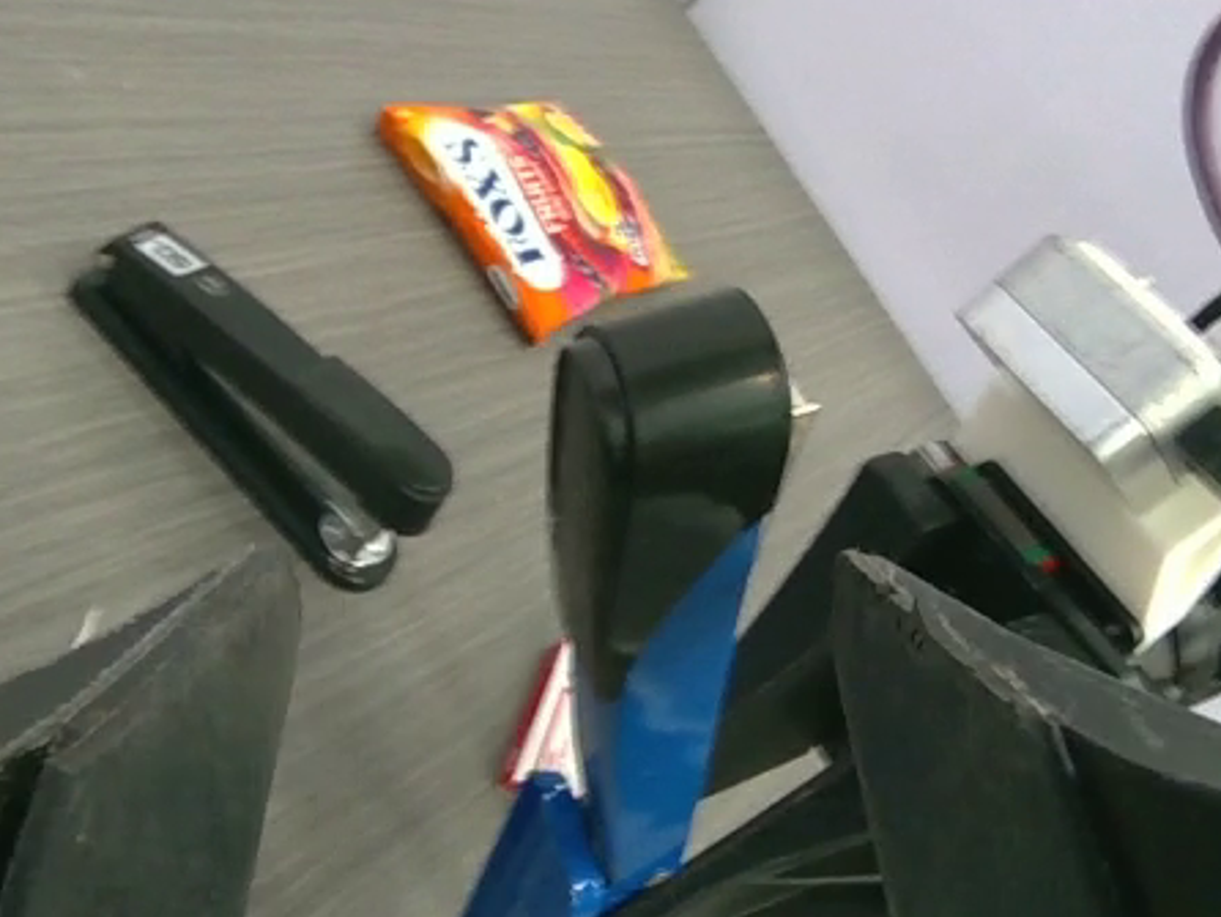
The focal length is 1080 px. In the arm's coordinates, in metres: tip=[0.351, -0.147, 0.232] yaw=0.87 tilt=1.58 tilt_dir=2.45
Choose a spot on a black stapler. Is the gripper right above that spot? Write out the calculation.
Black stapler: pixel (318, 447)
Spot straight below the gripper: (561, 577)
Gap right in the picture ≈ 0.022 m (measured parallel to the ground, though from here the point appears left of the landing spot)
Gap up in the picture ≈ 0.151 m
Picture right, in the arm's axes = (cos(yaw), sin(yaw)) = (cos(0.87), sin(0.87)) = (0.645, 0.764)
Picture up, in the arm's axes = (-sin(yaw), cos(yaw)) = (-0.764, 0.645)
Move = gap right · picture right + gap up · picture up = 0.022 · (0.645, 0.764) + 0.151 · (-0.764, 0.645) = (-0.101, 0.114) m
New position = tip + move = (0.351, -0.147) + (-0.101, 0.114) = (0.250, -0.033) m
Length of the move = √((-0.101)² + 0.114²) = 0.152 m
Lined up (within 0.02 m)? 0.152 ≥ 0.02, so no
